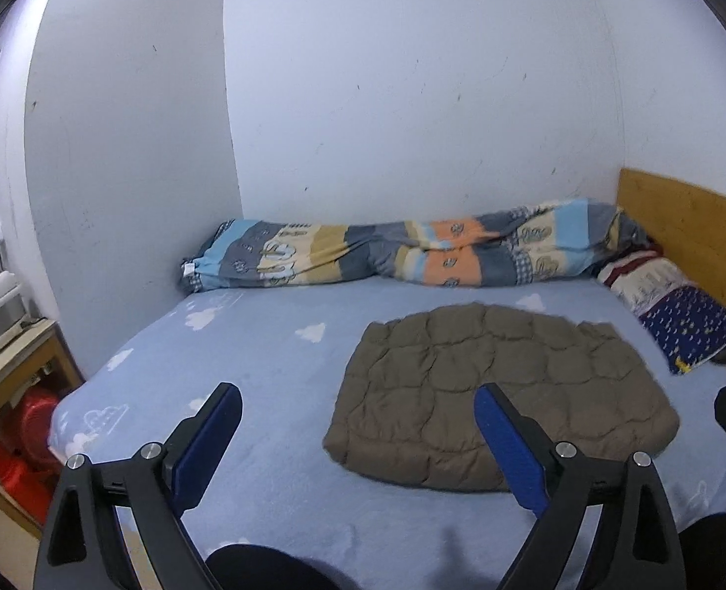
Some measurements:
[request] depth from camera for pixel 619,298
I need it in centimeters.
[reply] around 73 centimeters
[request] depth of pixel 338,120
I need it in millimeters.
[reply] around 1207 millimeters
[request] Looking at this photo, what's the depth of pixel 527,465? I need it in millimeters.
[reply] around 68 millimeters
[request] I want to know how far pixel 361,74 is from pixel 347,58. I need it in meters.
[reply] around 0.11 meters
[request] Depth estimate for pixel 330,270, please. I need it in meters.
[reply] around 0.97 meters
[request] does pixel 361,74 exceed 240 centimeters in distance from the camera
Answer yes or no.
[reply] no
